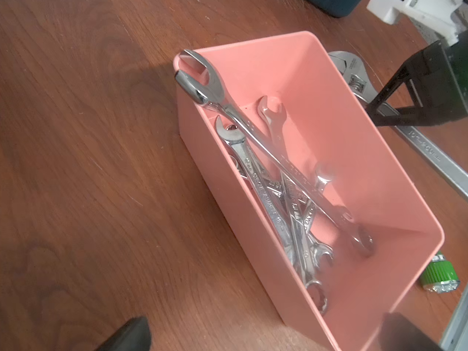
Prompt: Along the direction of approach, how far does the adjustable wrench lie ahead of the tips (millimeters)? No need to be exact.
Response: about 203 mm

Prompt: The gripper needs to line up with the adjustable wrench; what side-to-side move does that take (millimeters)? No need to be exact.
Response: right: 199 mm

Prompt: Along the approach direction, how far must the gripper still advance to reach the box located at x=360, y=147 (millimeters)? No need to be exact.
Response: about 182 mm

